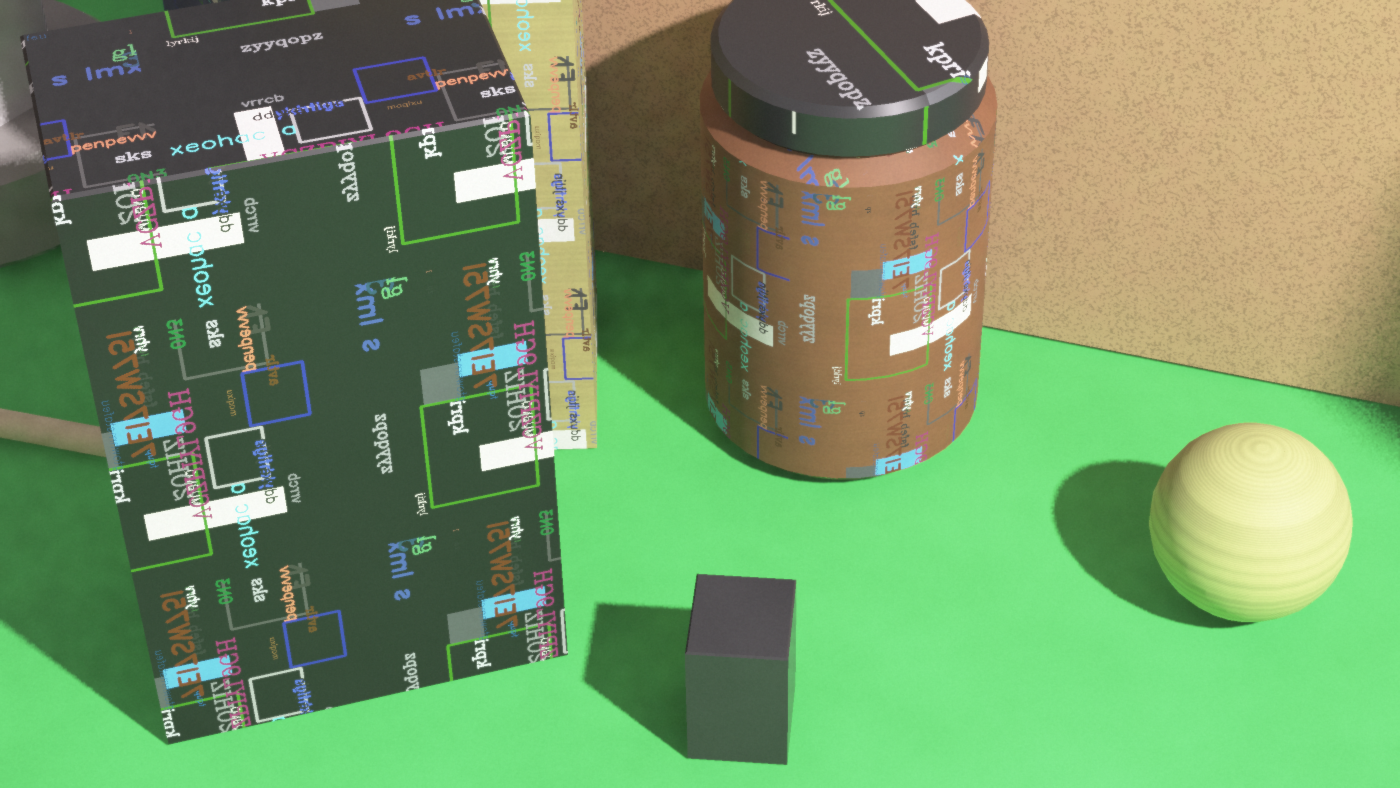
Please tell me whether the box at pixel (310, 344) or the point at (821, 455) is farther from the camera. point at (821, 455)
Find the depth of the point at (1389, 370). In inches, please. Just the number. 28.3
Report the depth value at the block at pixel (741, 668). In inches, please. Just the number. 24.1
